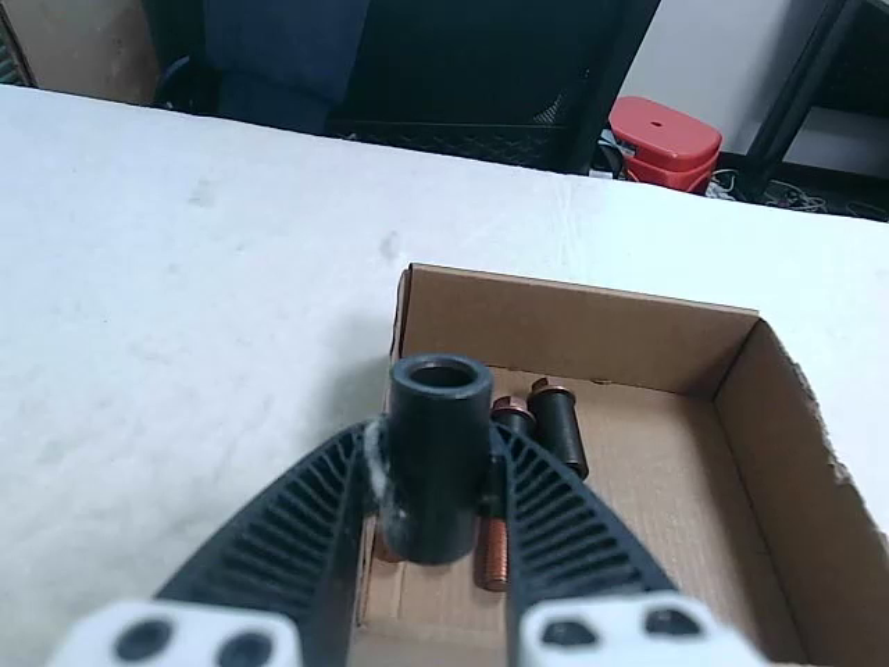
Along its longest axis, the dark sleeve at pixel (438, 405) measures 4.1 cm.
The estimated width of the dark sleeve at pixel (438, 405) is 2.5 cm.
